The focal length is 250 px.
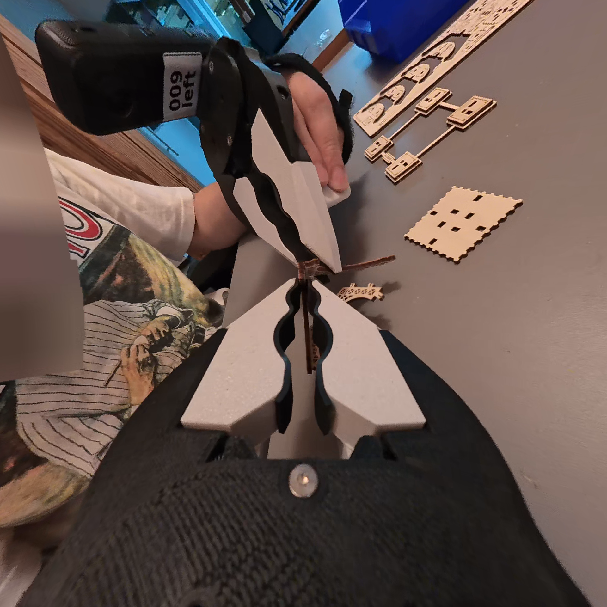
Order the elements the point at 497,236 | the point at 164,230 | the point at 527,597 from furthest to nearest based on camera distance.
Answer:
the point at 164,230
the point at 497,236
the point at 527,597

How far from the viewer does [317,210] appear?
0.144m

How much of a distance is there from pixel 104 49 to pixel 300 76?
10.9 cm

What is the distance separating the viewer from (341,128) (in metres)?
0.195

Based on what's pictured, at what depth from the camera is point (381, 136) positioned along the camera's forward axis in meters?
0.277

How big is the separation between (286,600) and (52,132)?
0.995 metres

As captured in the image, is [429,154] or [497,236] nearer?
[497,236]

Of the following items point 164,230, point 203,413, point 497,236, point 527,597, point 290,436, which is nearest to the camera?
point 527,597

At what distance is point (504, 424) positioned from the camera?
102 millimetres

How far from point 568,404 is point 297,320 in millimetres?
162

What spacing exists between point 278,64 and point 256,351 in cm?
19.2

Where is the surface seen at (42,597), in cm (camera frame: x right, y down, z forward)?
(-4.0, 4.6, 3.9)

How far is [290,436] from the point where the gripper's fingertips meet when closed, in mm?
102

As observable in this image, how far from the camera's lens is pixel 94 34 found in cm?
12.3

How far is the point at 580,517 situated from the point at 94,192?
1.547ft

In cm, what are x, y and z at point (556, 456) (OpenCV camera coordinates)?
(8.9, 5.4, 9.0)

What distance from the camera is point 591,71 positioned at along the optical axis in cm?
15.3

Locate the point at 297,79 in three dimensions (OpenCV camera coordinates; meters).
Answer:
(-0.004, -0.148, 0.169)

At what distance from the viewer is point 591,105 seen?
0.469 ft

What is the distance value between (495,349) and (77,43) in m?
0.236

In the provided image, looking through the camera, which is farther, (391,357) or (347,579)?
(391,357)

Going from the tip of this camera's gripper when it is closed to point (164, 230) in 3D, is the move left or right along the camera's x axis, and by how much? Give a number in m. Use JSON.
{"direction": "left", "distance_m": 0.203}

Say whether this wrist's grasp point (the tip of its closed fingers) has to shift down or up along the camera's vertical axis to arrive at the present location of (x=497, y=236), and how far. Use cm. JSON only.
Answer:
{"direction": "up", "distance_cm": 2.3}

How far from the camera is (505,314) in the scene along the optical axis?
0.121 metres

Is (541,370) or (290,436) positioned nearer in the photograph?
(541,370)

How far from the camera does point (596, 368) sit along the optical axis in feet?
0.308

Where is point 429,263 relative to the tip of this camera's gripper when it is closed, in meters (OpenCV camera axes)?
(0.080, -0.011, 0.009)
